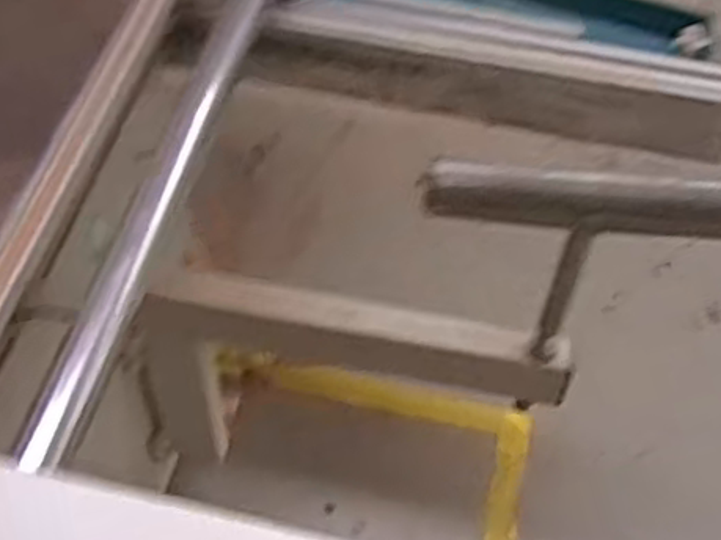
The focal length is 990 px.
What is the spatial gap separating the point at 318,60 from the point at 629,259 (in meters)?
0.784

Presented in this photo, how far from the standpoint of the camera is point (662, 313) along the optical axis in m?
1.645

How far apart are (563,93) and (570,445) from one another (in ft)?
2.184

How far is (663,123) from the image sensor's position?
3.285 feet

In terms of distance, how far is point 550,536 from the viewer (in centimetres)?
142.2

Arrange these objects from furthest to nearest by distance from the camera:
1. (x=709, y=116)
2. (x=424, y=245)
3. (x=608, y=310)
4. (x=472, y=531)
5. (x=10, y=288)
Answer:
1. (x=424, y=245)
2. (x=608, y=310)
3. (x=472, y=531)
4. (x=709, y=116)
5. (x=10, y=288)

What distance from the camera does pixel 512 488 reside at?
1458mm

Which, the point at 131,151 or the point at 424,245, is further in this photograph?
the point at 424,245

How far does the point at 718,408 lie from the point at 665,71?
765 millimetres

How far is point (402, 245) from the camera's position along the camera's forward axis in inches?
72.63

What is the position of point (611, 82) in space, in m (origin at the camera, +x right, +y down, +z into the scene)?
(0.250, -0.187, 0.999)

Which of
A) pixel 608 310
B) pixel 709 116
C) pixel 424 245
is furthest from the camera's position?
pixel 424 245

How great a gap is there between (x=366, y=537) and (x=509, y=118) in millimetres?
693

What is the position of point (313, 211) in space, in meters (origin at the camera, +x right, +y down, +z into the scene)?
(-0.086, -0.107, 1.816)

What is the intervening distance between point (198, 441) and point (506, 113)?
2.121 ft

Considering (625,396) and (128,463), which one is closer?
(128,463)

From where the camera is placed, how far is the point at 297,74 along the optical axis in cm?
107.7

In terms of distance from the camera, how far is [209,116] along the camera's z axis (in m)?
0.894

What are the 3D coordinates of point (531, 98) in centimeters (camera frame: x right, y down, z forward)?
(17.7, -17.8, 103.6)

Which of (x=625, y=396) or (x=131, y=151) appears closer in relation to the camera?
(x=131, y=151)

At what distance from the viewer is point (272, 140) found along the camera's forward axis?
5.860 feet

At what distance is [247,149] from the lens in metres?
1.762

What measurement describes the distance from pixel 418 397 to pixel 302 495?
0.223 m
